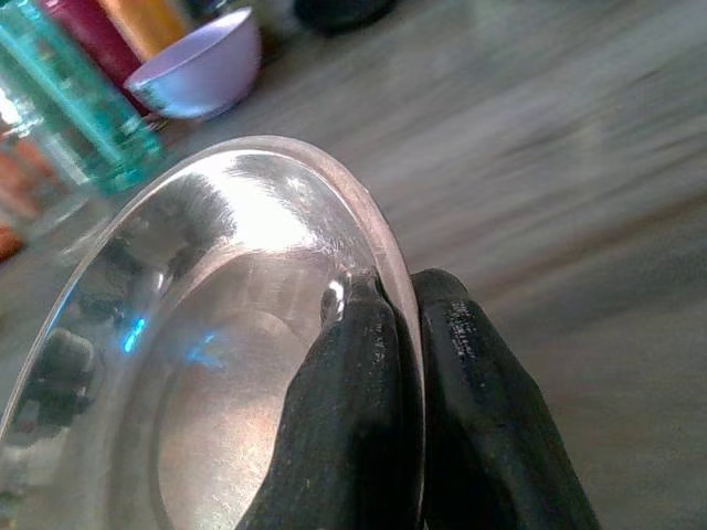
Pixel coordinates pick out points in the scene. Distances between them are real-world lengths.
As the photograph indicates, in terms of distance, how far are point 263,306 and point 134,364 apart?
0.208 ft

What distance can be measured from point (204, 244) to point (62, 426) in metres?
0.08

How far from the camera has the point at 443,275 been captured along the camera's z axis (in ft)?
0.29

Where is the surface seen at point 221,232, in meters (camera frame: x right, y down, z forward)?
(-0.049, -0.010, 0.165)

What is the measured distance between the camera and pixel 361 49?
356mm

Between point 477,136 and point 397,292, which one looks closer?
point 397,292

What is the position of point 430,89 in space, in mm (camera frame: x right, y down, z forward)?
(44, -99, 261)

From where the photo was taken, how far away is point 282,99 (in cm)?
35.1

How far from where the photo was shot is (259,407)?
0.14m

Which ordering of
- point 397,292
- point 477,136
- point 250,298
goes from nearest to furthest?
point 397,292, point 250,298, point 477,136

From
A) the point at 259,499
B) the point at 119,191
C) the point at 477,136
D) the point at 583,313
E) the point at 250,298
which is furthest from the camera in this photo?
the point at 119,191

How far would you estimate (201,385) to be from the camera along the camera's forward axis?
0.508 feet

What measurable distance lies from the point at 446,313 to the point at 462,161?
14.2 cm

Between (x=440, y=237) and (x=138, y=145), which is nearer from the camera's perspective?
(x=440, y=237)

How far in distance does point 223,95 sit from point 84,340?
0.915 ft

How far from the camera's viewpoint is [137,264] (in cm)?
17.5

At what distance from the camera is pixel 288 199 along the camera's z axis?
136mm

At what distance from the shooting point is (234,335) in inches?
6.12

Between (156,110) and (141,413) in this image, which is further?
(156,110)

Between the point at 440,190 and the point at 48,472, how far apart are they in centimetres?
18.0

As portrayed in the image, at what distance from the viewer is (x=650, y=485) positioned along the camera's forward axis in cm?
9.4

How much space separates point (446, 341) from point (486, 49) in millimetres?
250

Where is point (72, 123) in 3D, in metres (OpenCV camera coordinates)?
(-0.206, -0.100, 0.326)
